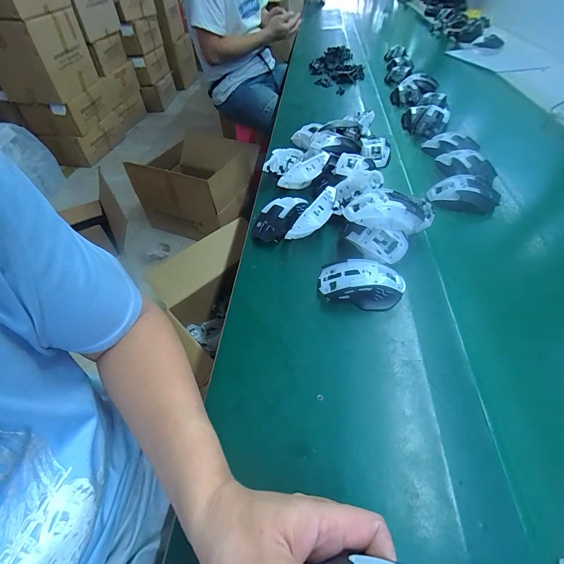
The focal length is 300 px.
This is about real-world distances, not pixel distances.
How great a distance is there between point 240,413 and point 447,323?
277 millimetres

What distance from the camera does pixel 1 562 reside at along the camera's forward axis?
0.24 metres

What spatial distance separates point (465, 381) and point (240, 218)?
1.07 metres

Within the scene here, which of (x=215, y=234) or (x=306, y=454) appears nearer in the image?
(x=306, y=454)

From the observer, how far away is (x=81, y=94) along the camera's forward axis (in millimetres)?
2132

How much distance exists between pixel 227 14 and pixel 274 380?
1.61 meters

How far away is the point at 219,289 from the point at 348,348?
877mm

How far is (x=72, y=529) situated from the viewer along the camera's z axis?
26.6cm

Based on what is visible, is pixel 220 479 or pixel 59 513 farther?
pixel 59 513

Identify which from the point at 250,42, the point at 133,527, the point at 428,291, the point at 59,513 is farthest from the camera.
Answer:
the point at 250,42

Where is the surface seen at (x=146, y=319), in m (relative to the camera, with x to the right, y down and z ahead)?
(-0.146, 0.040, 0.329)

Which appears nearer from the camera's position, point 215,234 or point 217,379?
point 217,379

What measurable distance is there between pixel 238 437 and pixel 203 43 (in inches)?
60.84

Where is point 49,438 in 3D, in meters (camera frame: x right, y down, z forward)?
(-0.207, 0.139, 0.270)

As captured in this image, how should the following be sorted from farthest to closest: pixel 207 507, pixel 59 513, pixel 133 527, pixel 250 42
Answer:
pixel 250 42
pixel 133 527
pixel 59 513
pixel 207 507

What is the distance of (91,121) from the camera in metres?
2.21

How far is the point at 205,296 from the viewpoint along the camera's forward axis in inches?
46.74

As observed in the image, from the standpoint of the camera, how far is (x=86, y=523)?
0.28 meters

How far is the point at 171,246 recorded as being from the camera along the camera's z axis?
154.4 cm

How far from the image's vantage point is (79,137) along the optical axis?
2139mm

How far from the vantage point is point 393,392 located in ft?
1.10

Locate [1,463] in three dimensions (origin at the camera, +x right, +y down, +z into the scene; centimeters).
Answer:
(-20.7, 13.4, 22.4)

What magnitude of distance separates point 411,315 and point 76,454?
397mm
